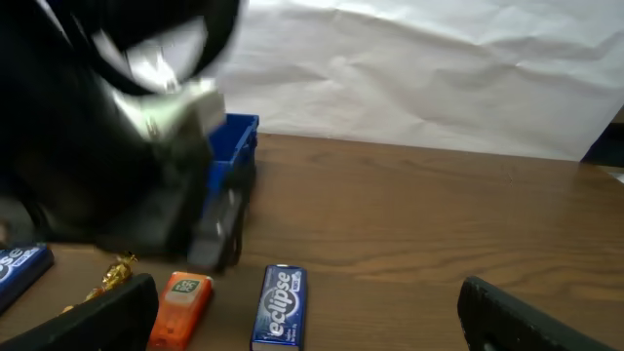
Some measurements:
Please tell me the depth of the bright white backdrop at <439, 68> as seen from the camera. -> 54.0 centimeters.
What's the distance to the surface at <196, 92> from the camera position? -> 20.1 centimeters.
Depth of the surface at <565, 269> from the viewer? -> 35.9 centimeters.
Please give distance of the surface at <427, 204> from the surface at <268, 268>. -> 26.4 centimeters.
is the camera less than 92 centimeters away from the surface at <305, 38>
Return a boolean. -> True
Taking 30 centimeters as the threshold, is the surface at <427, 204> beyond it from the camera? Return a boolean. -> True
